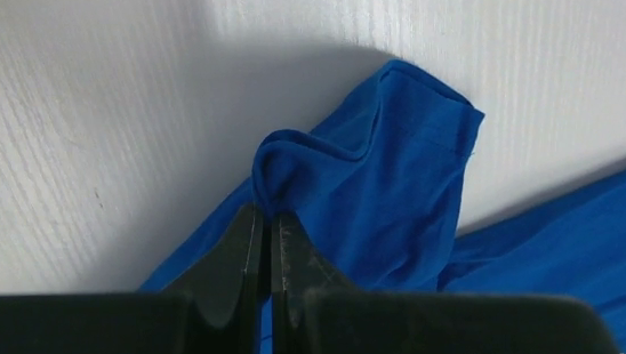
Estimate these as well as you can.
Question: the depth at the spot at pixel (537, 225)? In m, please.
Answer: 0.256 meters

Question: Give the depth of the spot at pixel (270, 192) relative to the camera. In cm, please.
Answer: 14.3 centimeters

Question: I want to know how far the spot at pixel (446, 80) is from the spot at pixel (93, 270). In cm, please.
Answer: 16.5 centimeters

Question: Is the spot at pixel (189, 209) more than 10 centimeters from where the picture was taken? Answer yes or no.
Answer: yes

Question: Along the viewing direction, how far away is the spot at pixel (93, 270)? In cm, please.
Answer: 19.7 centimeters

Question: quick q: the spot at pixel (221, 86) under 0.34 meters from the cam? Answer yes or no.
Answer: yes

